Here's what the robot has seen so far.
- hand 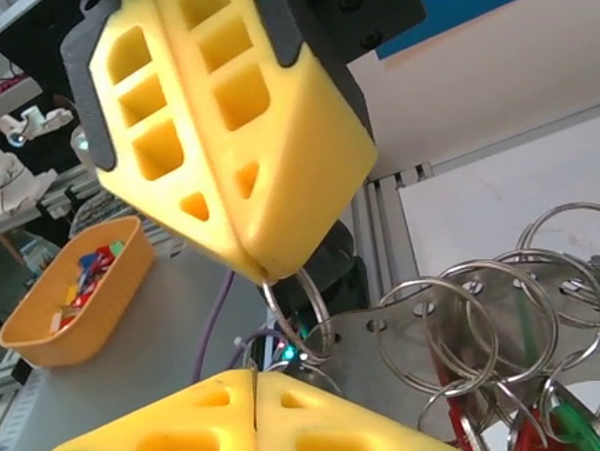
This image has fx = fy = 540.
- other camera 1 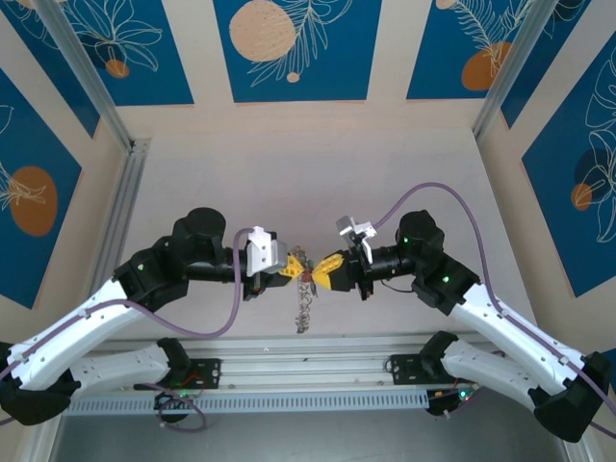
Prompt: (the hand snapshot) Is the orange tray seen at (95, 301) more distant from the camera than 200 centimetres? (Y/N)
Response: N

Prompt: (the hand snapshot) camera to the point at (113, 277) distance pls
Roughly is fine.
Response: Around 72 centimetres

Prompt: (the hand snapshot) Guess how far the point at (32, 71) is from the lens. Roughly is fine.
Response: Around 14 centimetres

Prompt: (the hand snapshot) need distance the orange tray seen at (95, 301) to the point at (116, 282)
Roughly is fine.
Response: Around 5 centimetres

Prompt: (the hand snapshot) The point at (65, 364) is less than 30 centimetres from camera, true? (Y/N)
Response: N

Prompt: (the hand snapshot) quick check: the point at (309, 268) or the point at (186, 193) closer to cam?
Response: The point at (186, 193)

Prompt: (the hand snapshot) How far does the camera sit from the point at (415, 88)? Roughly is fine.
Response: Around 72 centimetres

